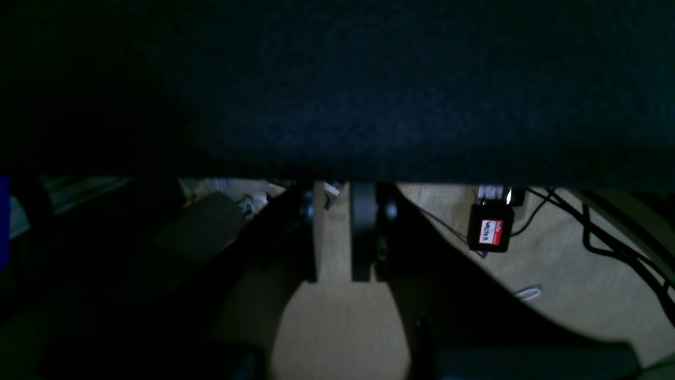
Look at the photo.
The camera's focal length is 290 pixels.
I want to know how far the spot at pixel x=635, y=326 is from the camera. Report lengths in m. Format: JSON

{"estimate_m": 0.773}

